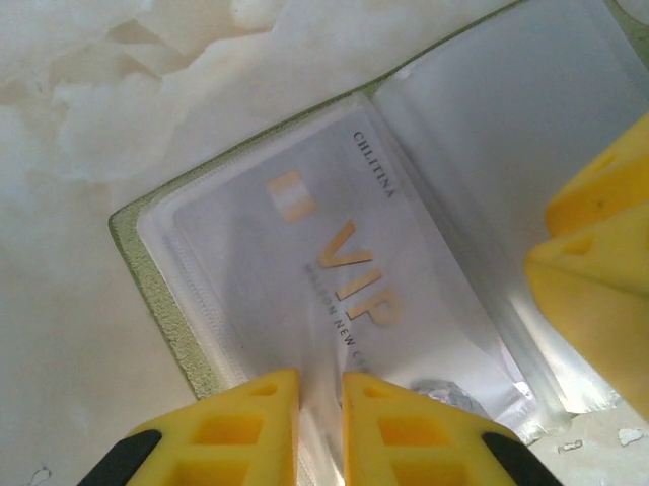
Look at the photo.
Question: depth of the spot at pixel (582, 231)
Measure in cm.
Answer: 6.4 centimetres

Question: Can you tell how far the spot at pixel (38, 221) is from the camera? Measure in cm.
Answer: 10.6 centimetres

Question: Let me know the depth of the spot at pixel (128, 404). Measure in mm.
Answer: 102 millimetres

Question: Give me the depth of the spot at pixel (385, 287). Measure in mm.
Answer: 98 millimetres

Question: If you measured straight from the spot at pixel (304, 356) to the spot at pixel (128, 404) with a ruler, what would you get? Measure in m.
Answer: 0.048 metres

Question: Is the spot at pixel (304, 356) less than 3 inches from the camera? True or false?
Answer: false

